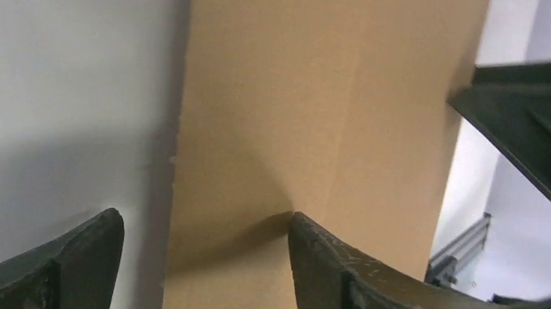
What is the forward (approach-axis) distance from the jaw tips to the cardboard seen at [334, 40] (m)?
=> 0.044 m
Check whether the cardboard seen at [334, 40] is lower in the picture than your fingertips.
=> no
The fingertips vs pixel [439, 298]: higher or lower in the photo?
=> higher
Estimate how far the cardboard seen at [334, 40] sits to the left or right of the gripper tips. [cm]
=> 4.7 cm to the right
